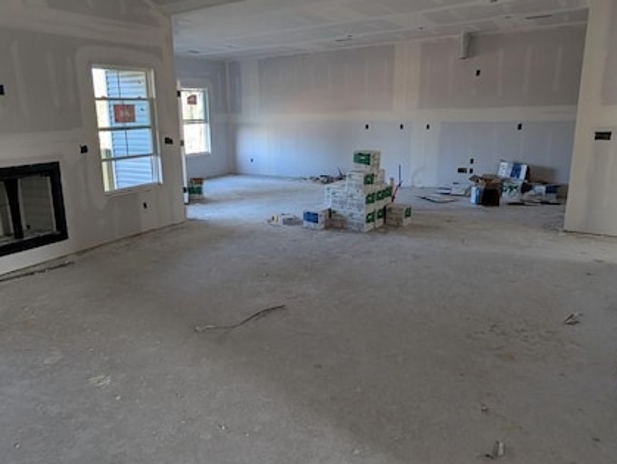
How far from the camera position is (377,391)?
8.15 feet

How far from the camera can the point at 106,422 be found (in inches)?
85.4

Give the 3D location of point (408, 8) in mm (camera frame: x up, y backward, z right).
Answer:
(2962, -5676, 1300)

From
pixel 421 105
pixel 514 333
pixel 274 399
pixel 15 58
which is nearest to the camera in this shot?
pixel 274 399

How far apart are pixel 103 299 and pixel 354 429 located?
7.89 feet

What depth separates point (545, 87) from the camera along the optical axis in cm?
756

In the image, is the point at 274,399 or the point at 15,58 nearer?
the point at 274,399

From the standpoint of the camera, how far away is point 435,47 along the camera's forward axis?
817 centimetres

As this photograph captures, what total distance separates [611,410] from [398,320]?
1.27 m

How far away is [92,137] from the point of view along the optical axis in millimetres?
4612

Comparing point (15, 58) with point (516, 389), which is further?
point (15, 58)

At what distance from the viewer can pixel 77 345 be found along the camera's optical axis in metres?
2.87

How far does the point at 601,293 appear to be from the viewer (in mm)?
3822

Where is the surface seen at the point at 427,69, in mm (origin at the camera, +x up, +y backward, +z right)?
(3122, -8361, 2250)

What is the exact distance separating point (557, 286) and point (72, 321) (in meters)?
3.96

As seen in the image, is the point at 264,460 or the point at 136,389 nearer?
the point at 264,460

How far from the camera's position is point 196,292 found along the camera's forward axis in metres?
3.72

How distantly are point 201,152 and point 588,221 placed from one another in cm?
779

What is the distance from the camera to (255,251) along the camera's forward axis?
4.81 m

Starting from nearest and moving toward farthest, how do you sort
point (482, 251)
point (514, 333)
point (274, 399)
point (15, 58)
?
point (274, 399) → point (514, 333) → point (15, 58) → point (482, 251)

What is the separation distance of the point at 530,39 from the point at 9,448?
8615 mm

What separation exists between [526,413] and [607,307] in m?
1.74

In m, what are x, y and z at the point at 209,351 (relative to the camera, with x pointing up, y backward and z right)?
(-0.76, -2.82, -0.65)
